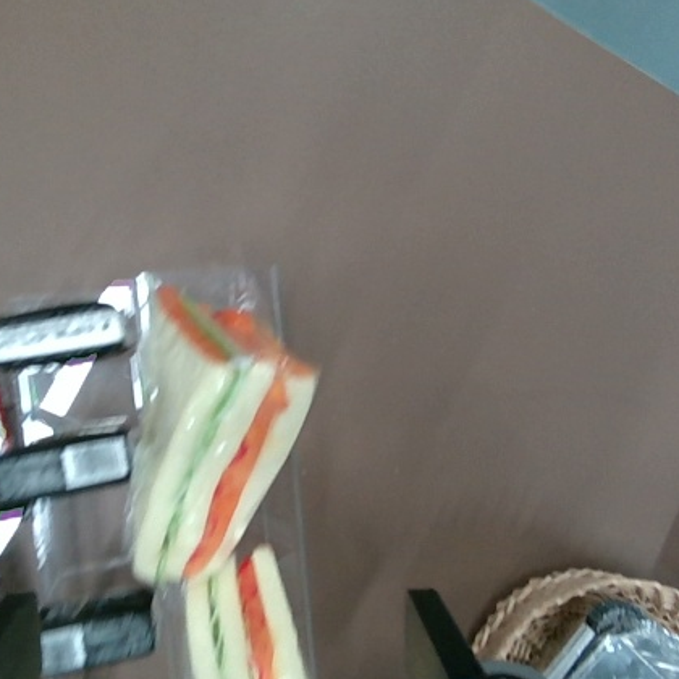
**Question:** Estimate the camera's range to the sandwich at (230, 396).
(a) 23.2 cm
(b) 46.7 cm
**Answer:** (a)

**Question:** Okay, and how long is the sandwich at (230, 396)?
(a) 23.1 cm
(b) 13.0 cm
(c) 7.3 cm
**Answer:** (b)

